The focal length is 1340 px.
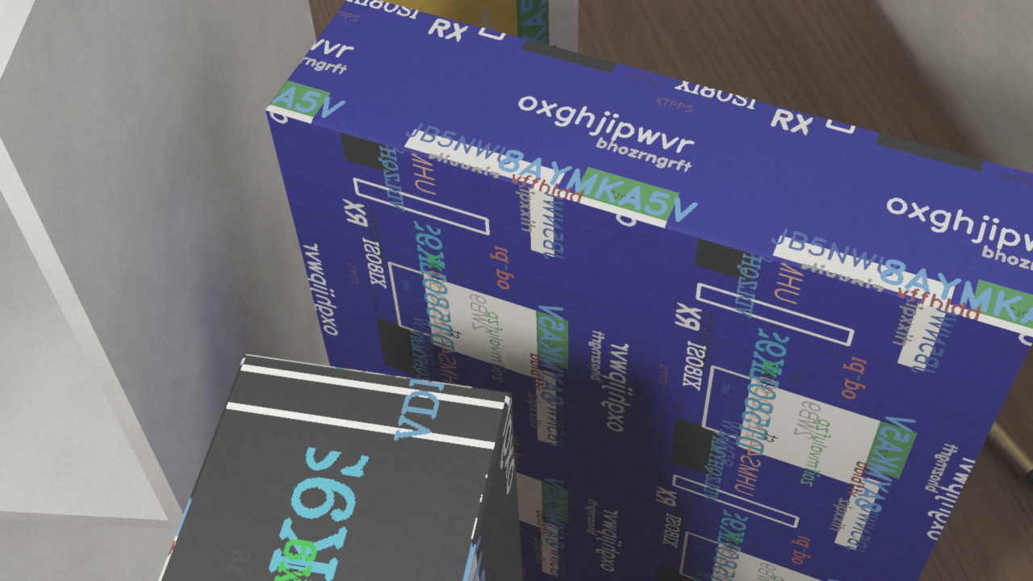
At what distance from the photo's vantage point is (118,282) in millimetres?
325

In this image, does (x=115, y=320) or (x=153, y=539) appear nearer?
(x=115, y=320)

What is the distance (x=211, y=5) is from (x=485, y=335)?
12.6 cm

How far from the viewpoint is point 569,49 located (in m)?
0.636

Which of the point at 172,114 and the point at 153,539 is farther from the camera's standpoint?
the point at 153,539

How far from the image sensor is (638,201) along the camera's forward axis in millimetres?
336

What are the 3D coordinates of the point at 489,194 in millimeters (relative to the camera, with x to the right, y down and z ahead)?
(-7, -25, 350)

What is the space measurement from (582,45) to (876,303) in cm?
46.1

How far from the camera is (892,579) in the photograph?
0.418 meters

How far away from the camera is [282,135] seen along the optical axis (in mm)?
367

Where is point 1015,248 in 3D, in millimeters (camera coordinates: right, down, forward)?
(121, -10, 324)

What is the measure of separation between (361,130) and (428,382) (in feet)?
0.345

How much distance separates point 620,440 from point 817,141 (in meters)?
0.121

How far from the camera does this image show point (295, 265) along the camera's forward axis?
0.506 metres

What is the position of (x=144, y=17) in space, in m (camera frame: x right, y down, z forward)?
(-0.093, -0.068, 0.335)

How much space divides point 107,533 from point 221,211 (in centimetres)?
22.6

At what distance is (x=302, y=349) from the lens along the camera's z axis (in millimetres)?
522

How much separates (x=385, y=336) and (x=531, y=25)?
23.4 cm

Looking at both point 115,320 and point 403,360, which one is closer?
point 115,320

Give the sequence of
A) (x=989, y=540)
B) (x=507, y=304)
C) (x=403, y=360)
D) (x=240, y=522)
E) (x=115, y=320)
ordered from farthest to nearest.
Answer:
(x=989, y=540) → (x=403, y=360) → (x=507, y=304) → (x=115, y=320) → (x=240, y=522)

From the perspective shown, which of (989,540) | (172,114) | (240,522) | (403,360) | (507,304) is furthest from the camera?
(989,540)

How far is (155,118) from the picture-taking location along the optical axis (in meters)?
0.346

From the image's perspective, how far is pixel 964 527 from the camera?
0.570m
